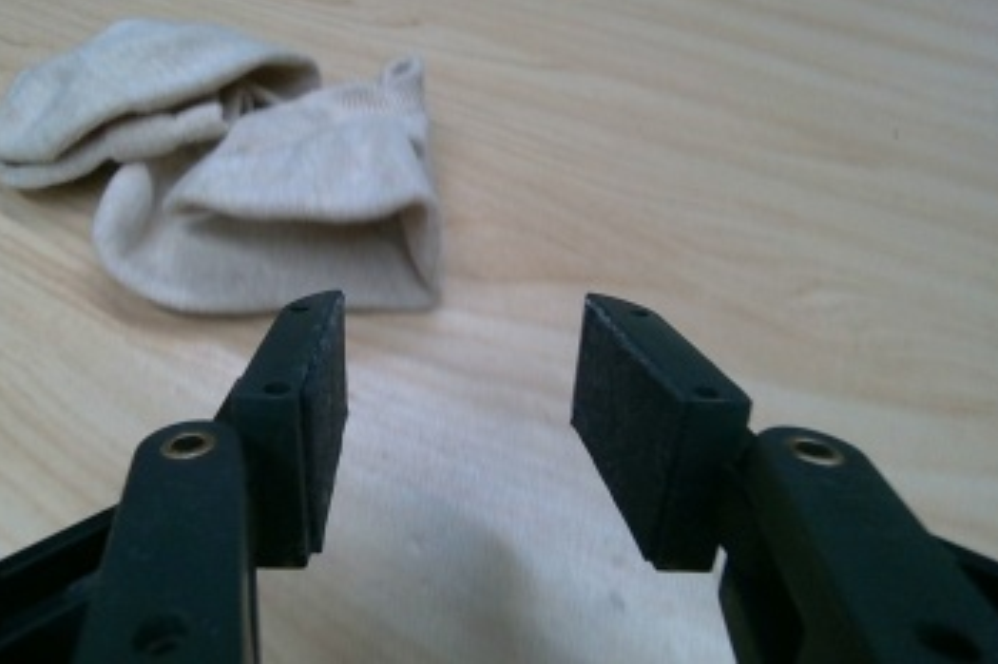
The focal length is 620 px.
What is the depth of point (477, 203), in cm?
19.1
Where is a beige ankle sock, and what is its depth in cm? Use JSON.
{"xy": [295, 215], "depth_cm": 15.1}
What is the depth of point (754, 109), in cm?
22.9
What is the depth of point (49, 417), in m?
0.142
